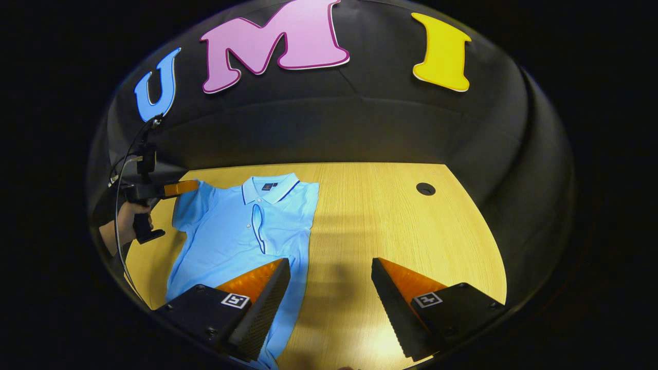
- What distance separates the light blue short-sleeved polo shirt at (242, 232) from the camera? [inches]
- 12.4 inches.
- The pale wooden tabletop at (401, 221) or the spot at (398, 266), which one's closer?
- The spot at (398, 266).
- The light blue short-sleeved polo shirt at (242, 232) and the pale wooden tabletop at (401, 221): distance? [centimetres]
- 34.4 centimetres.
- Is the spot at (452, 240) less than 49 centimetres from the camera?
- Yes.
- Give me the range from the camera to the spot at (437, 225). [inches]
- 11.5 inches.
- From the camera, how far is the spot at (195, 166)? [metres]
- 0.552 metres.
